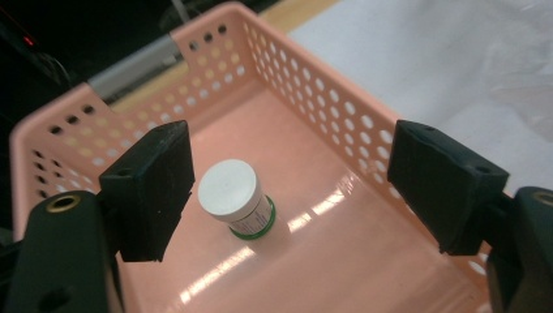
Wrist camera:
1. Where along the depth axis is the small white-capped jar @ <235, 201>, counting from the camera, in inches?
About 6.8 inches.
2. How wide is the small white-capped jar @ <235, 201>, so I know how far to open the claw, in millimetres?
About 34 millimetres.
